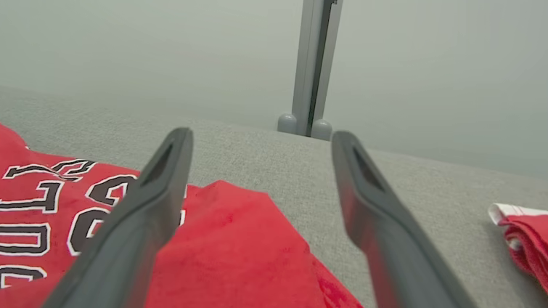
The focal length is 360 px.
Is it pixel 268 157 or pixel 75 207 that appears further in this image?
pixel 268 157

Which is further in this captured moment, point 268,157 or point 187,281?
point 268,157

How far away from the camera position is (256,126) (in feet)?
2.46

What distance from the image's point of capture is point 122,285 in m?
0.06

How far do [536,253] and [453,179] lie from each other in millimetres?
137

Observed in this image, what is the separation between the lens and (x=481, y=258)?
279 millimetres

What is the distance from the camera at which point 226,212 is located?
24.6 cm

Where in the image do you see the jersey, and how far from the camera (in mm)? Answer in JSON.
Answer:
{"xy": [21, 240], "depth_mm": 249}

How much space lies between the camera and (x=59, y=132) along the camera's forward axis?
1.259 feet

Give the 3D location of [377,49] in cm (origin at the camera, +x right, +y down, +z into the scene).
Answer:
(18.3, -18.4, 61.2)

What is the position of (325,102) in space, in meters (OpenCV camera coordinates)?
(0.101, -0.102, 0.691)

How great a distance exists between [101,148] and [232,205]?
0.19 metres

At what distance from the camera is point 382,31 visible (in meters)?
0.59

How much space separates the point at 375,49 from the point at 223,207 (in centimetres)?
47.5

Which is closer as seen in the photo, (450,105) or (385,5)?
(385,5)

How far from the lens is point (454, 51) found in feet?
1.91

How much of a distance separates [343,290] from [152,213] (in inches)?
7.03

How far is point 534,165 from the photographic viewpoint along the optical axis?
0.65m
